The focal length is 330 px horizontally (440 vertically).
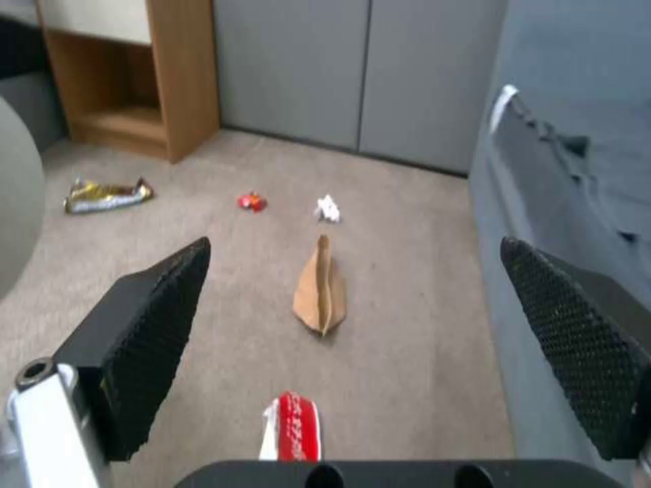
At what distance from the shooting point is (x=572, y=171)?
42.5 cm

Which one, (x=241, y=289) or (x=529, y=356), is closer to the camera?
(x=529, y=356)

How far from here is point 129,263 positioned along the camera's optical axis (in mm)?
716

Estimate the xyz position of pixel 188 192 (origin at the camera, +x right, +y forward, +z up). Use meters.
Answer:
(-0.395, 0.939, 0.109)

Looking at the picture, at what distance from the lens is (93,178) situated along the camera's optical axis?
0.954 m

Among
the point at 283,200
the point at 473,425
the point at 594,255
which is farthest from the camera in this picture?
the point at 283,200

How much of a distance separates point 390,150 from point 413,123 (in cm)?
10.5

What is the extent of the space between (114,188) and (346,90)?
74.7 cm

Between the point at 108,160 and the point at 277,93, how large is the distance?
1.910 ft

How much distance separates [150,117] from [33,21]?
0.343 m

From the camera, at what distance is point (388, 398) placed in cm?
50.9

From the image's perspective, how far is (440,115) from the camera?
3.583ft

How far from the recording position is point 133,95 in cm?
130.4

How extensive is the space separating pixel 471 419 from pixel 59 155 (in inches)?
49.65

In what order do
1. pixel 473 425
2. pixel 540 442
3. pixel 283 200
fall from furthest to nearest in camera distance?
pixel 283 200
pixel 473 425
pixel 540 442

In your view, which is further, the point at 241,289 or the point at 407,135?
the point at 407,135

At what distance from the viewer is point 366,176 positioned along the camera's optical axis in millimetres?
1089

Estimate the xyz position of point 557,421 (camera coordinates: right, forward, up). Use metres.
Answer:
(0.261, 0.368, -0.151)

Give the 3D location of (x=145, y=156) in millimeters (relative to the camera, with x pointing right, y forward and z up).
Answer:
(-599, 1082, 217)

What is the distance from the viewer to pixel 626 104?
2.259 feet

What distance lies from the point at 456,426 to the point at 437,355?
4.29 inches

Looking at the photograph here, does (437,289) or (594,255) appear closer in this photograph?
(594,255)

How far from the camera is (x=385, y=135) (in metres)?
1.172
